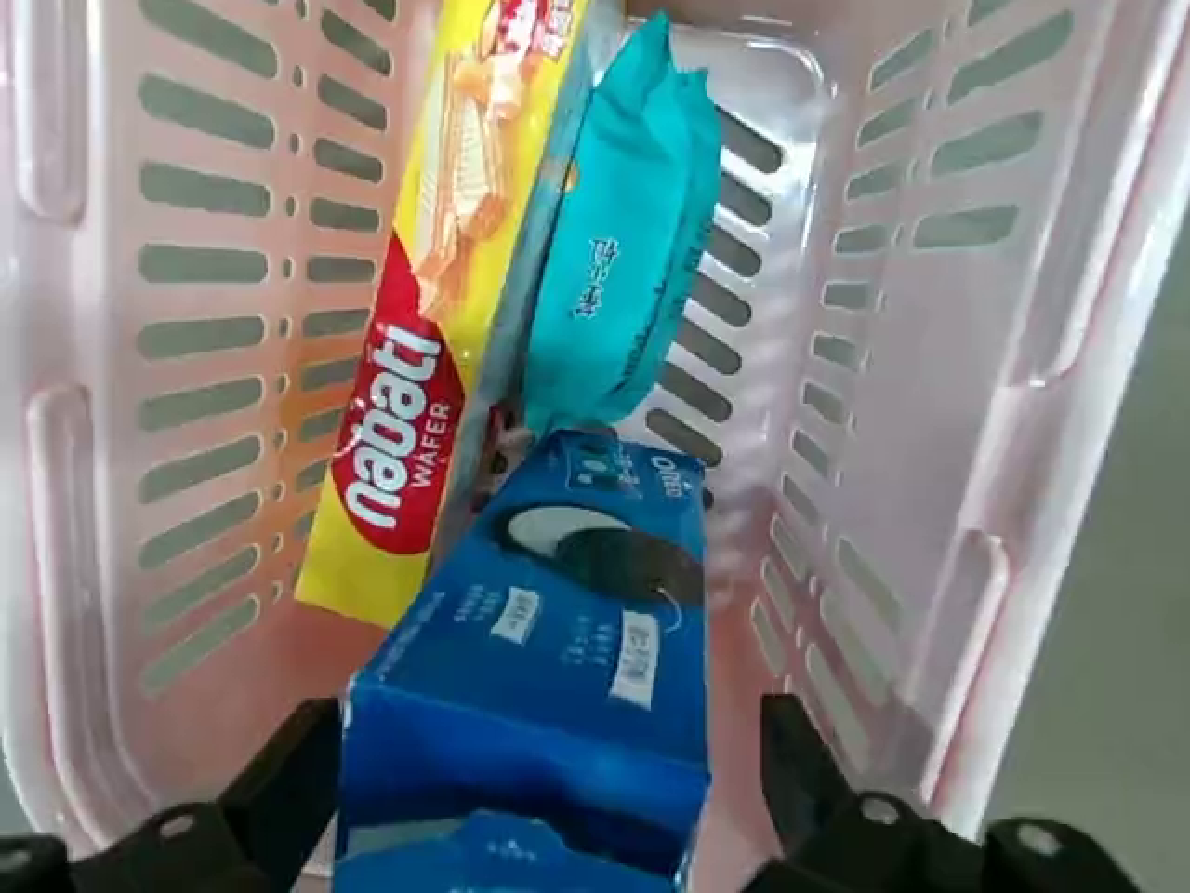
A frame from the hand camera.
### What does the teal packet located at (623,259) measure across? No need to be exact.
~5 cm

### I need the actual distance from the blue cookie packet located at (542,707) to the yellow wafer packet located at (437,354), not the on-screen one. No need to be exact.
~10 cm

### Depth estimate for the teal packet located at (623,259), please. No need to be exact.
~22 cm

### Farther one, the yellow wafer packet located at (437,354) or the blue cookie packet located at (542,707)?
The yellow wafer packet

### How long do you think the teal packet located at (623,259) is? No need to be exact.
~11 cm

